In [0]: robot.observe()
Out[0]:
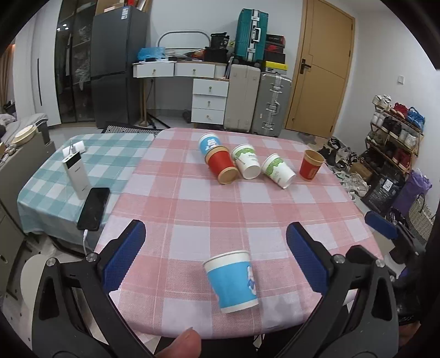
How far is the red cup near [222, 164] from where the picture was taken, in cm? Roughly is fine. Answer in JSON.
{"value_cm": 43}
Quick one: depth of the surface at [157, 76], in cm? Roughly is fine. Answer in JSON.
{"value_cm": 142}
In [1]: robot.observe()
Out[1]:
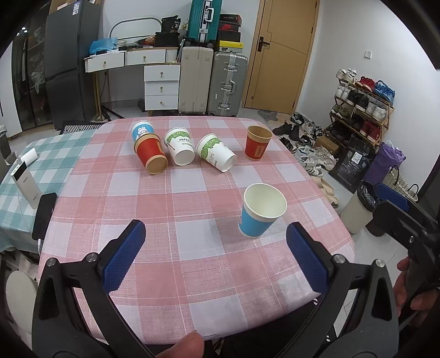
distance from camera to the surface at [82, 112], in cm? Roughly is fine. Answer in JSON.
{"value_cm": 133}
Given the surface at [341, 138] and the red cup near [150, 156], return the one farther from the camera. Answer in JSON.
{"value": "surface at [341, 138]"}
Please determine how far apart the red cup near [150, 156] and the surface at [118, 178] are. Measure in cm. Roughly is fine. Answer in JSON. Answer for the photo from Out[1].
{"value_cm": 10}
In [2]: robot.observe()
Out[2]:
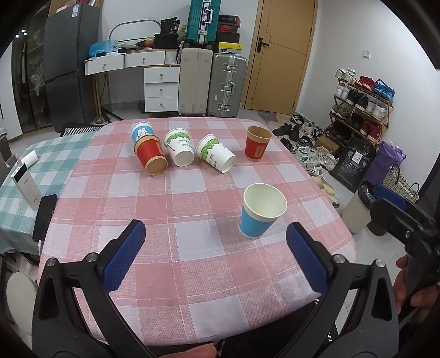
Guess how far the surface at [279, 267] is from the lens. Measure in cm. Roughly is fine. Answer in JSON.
{"value_cm": 25}
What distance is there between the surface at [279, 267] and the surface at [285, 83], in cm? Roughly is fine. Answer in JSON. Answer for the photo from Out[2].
{"value_cm": 263}
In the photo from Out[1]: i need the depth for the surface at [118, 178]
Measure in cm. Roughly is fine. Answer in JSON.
{"value_cm": 36}
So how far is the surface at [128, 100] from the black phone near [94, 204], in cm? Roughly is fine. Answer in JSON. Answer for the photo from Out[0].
{"value_cm": 158}
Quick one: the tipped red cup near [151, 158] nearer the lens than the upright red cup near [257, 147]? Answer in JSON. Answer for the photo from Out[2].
{"value": true}
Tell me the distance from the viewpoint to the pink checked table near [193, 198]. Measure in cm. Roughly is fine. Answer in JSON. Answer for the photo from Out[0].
{"value_cm": 39}
